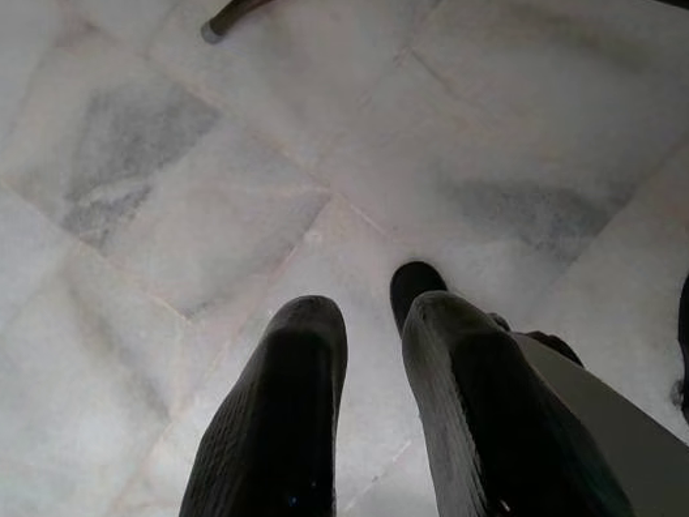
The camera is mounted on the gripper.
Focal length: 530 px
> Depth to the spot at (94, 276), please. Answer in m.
Measured from the camera, the spot at (94, 276) is 0.715 metres away.
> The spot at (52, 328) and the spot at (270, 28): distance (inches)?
A string stretched from the spot at (52, 328) to the spot at (270, 28) would measure 19.7 inches.
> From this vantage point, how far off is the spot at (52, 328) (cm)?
In camera coordinates, the spot at (52, 328) has a depth of 72.4 centimetres.
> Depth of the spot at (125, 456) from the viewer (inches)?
The spot at (125, 456) sits 27.9 inches from the camera.
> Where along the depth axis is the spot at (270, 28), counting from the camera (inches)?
Seen from the camera, the spot at (270, 28) lies at a depth of 26.8 inches.
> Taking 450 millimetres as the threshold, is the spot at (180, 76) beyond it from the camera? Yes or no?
Yes.
